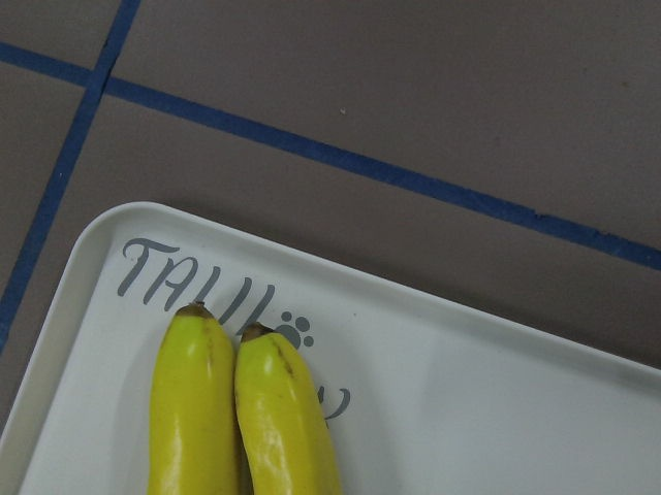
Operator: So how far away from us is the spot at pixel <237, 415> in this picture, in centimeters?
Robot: 20.6 cm.
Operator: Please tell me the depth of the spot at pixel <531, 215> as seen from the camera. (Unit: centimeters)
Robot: The camera is 23.6 cm from the spot at pixel <531, 215>.
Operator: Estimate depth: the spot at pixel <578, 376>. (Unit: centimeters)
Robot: 22.5 cm, roughly.
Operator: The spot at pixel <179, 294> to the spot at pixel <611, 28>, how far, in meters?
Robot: roughly 0.258 m
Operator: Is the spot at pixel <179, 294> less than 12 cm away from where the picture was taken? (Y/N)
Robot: N
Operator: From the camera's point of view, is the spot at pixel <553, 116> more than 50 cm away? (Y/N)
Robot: N
